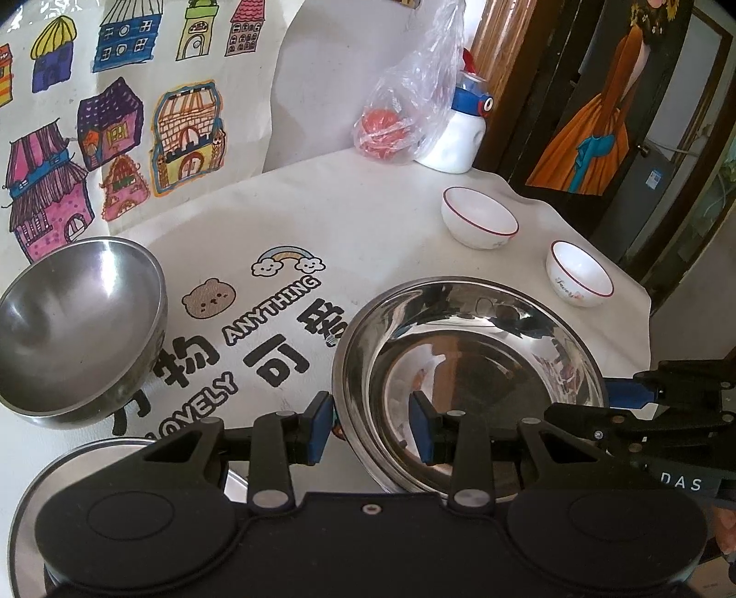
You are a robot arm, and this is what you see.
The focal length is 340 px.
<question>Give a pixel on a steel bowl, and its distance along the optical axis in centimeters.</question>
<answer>(78, 322), 16 centimetres</answer>
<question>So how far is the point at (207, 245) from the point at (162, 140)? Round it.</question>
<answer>11 centimetres.</answer>
